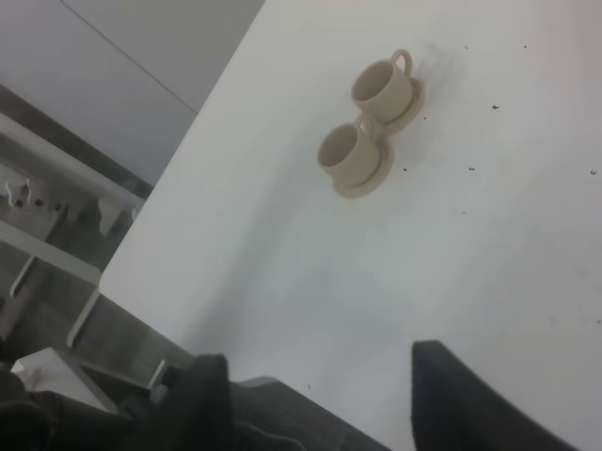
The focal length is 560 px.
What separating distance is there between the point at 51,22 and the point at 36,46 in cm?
11.2

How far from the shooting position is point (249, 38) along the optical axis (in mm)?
1013

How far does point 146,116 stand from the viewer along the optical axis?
1.932 m

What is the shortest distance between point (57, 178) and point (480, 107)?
276.9 centimetres

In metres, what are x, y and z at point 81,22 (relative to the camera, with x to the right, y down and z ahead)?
(-0.621, -0.592, 1.635)

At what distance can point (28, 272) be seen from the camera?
331.4 centimetres

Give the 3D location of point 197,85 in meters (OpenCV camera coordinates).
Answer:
(-0.325, -0.460, 1.815)

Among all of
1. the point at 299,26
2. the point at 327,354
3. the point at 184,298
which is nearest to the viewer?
the point at 327,354

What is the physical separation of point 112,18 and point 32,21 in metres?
0.238

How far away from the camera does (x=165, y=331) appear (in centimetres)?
68.1

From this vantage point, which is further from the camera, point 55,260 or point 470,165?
point 55,260

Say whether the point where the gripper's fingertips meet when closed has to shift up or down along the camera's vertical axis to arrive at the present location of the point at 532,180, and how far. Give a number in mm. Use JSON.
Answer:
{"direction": "up", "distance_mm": 69}

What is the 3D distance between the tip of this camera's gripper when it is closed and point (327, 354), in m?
0.387

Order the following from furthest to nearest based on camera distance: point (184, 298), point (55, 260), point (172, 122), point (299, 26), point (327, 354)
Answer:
point (55, 260) > point (172, 122) > point (299, 26) > point (184, 298) > point (327, 354)

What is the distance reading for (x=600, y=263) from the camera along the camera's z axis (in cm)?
38.8

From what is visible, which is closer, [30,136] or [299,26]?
[299,26]

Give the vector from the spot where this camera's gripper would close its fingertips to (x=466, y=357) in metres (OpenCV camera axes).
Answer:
(0.116, 0.062, 0.292)

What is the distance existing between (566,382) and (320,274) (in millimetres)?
458

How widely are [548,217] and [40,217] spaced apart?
10.603 ft

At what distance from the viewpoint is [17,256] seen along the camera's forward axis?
3.221 meters

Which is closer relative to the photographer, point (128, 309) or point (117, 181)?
point (128, 309)

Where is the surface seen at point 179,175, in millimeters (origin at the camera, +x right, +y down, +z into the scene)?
(-189, -85, 893)

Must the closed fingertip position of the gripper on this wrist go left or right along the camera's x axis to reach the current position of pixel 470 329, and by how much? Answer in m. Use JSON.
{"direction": "right", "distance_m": 0.122}

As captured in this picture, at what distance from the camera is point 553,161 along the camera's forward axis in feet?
1.495

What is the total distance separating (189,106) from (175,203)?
111.1 cm

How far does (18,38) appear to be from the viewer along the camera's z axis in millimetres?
1685

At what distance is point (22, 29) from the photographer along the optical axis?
1.661 meters
